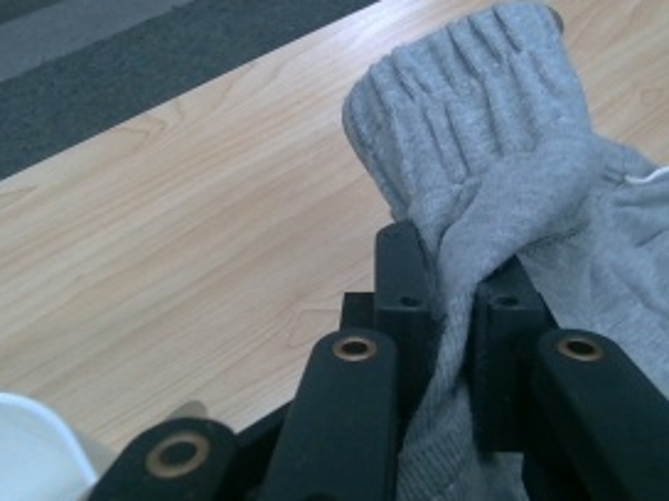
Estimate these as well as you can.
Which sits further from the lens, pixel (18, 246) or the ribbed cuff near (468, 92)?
pixel (18, 246)
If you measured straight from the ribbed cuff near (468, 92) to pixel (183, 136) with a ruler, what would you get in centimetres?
23.2 centimeters
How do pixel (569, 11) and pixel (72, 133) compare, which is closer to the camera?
pixel (569, 11)
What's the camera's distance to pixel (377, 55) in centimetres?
36.0 centimeters
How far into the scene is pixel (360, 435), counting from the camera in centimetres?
5.8 centimeters
